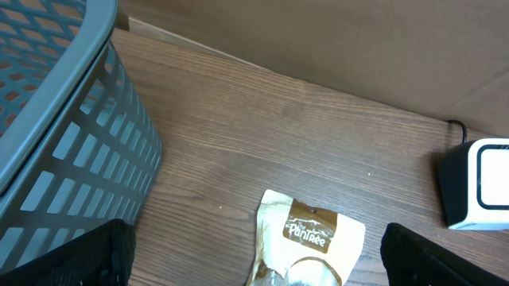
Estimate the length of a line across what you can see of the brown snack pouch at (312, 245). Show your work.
Real span ≈ 14.9 cm
Edge pixels: (256, 237), (360, 253)
Apparent span = sqrt((360 - 256)^2 + (253 - 237)^2) = 105 px
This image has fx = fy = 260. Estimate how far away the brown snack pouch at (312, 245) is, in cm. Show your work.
Distance = focal length * real span / apparent span = 260 * 14.9 / 105 = 36.9 cm
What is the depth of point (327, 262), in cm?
34.9
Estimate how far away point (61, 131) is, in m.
0.15
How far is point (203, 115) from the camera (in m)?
0.45
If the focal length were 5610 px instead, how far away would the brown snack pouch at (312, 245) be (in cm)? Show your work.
Distance = focal length * real span / apparent span = 5610 * 14.9 / 105 = 796.1 cm
